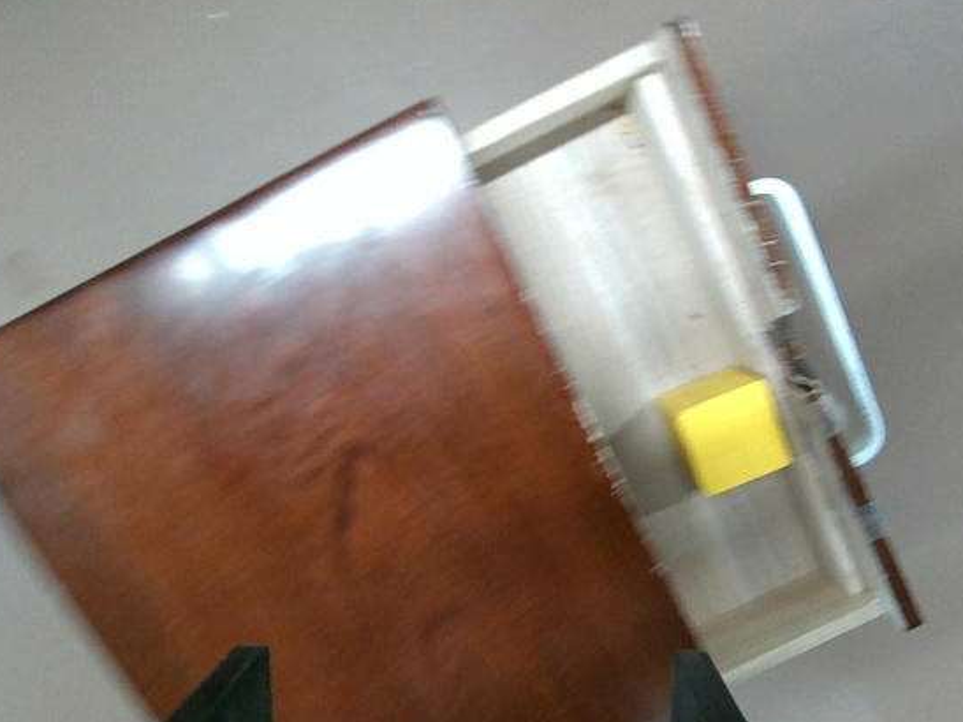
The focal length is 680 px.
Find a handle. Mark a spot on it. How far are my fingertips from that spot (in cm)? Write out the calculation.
Where the fingertips would meet: pixel (473, 665), depth ≈ 16.4 cm
Handle: pixel (786, 201), depth ≈ 35.8 cm
Ahead = object depth − fingertip depth = 35.8 − 16.4 = 19.4 cm
Right of the fingertips ≈ 15.3 cm
Down from the fingertips ≈ -17.1 cm
Total distance = √(ahead² + right² + down²) = √(19.4² + 15.3² + (-17.1)²) = 30.0 cm
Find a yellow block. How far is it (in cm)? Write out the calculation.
Location: (724, 416)
Edges: (680, 448), (776, 409)
Apparent span = √((776 − 680)² + (448 − 409)²) = 104 px
Actual span ≈ 5.3 cm
Distance = focal length × actual span ÷ apparent span = 680 × 5.3 ÷ 104 = 34.7 cm
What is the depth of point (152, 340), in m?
0.29
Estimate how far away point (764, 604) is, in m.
0.41
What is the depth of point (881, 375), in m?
0.52
